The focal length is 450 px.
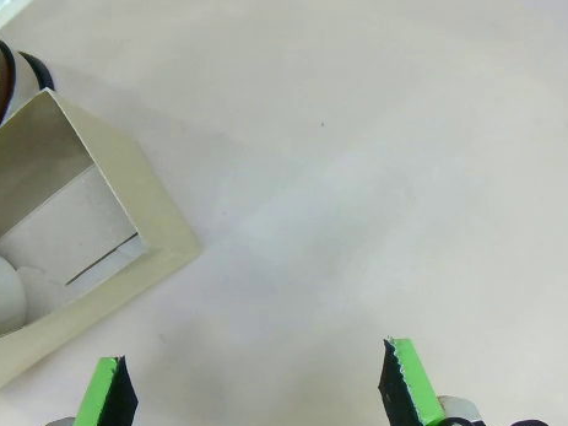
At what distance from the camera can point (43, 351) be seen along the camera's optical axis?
22.0 centimetres

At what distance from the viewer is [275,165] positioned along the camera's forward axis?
0.815 feet

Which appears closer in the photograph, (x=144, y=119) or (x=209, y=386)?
(x=209, y=386)

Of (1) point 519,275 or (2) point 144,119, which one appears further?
(2) point 144,119

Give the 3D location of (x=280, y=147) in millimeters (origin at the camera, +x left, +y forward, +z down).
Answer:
(2, 250, -37)

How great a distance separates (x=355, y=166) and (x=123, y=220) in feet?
0.451

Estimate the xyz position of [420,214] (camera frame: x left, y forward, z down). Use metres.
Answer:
(-0.076, 0.239, 0.000)

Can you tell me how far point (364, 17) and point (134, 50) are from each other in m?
0.148

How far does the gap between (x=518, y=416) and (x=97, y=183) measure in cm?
29.1

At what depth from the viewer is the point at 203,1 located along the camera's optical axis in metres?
0.266

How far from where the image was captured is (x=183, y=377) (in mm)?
236

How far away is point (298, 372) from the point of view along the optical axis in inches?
9.15

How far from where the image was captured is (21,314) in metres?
0.238

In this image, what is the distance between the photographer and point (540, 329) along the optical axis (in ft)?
0.741

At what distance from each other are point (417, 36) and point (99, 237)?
0.229 m

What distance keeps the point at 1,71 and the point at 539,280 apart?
1.043ft

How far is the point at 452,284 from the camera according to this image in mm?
233

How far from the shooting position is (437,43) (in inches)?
9.91

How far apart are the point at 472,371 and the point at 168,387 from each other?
175 mm

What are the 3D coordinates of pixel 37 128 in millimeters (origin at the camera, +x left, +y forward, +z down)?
(112, 180, -41)
